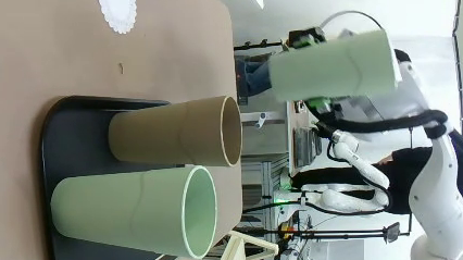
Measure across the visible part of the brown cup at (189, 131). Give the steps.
True size ≈ 16.3 cm
Edges: (109, 131), (241, 131)
Apparent size = 241 − 109 = 132 px
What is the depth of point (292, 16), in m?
3.028
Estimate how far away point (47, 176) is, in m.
0.376
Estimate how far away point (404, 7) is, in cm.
272.5
